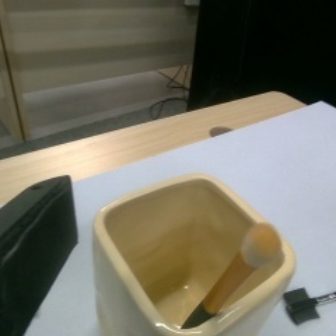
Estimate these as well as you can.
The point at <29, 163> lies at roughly 0.38 meters from the camera.
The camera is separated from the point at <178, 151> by 0.40 meters.
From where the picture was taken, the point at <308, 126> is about 0.49 meters away.
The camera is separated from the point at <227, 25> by 1.28 meters.
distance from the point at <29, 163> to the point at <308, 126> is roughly 0.42 meters
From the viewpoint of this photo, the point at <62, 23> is 1.27 meters away.
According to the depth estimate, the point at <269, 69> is 1.31 meters from the camera.
